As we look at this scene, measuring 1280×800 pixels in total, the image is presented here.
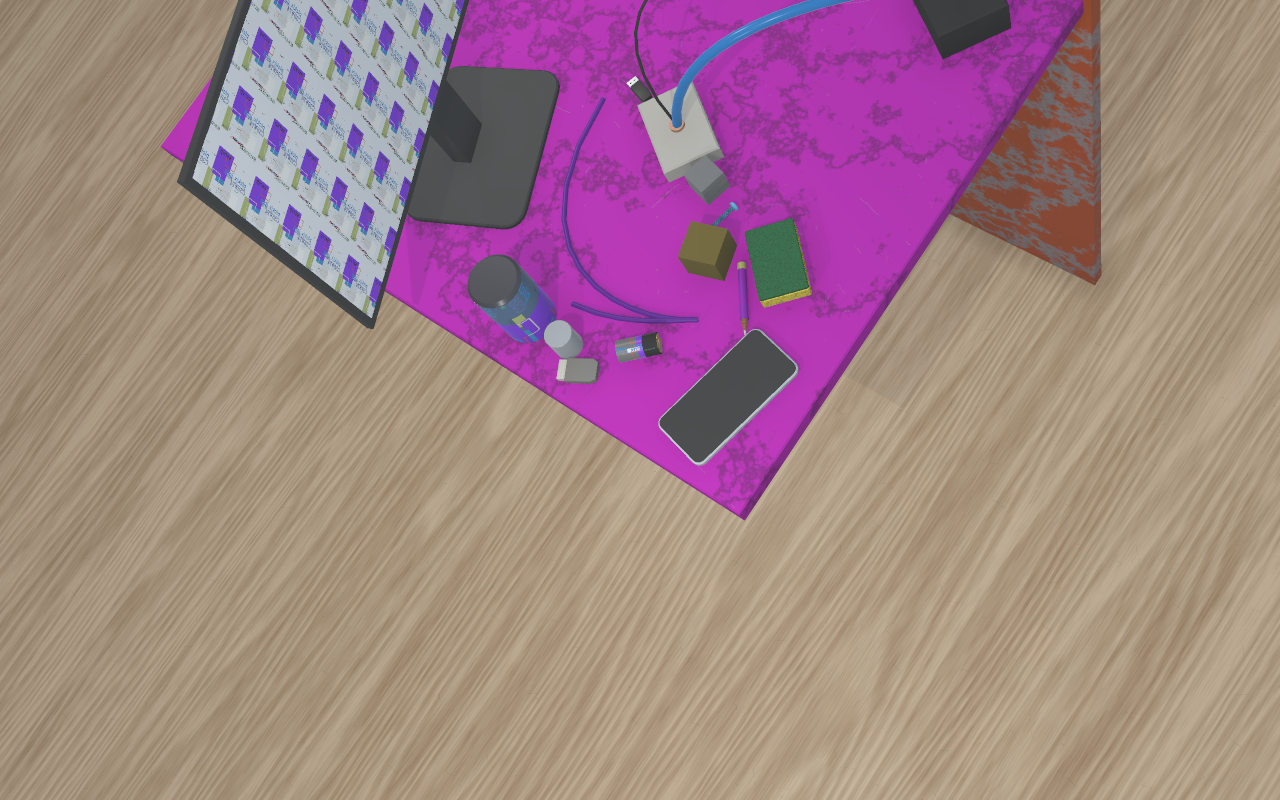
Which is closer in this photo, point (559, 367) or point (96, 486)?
point (559, 367)

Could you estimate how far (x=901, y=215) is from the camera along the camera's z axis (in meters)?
1.63

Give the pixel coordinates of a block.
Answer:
[706,179]

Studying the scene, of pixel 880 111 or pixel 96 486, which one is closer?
pixel 880 111

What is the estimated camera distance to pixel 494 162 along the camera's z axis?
180.3 cm

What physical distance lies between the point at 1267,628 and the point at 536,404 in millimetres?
1282

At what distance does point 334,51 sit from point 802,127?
1.821 ft

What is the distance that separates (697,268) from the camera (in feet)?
5.44

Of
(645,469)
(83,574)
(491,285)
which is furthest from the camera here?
(83,574)

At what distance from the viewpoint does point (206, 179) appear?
132.0cm

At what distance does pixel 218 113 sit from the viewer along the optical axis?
52.12 inches

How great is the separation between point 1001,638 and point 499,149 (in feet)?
3.68

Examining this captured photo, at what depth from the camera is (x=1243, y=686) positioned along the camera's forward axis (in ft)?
7.04

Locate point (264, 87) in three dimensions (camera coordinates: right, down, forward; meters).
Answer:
(-0.363, -0.302, 1.383)

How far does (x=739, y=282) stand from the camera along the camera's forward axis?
5.418 ft

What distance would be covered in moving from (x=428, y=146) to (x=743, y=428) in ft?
1.90

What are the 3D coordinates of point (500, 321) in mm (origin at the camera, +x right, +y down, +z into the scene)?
(-161, -91, 1651)

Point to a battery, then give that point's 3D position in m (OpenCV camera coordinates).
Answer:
[638, 347], at (-0.002, -0.060, 1.646)

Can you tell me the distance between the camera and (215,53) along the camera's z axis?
315.2cm
